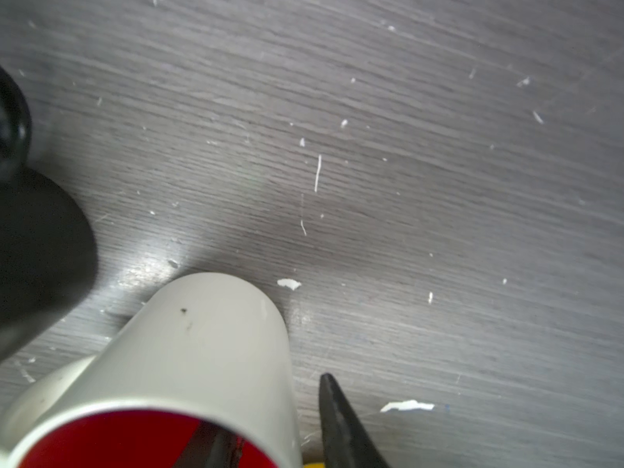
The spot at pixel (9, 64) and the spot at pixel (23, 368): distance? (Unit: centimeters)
14.9
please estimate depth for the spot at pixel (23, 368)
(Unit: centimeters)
13.3
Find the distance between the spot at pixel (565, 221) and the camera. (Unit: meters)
0.152
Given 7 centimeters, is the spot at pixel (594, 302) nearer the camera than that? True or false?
false
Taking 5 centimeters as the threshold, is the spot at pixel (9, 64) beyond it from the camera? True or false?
true
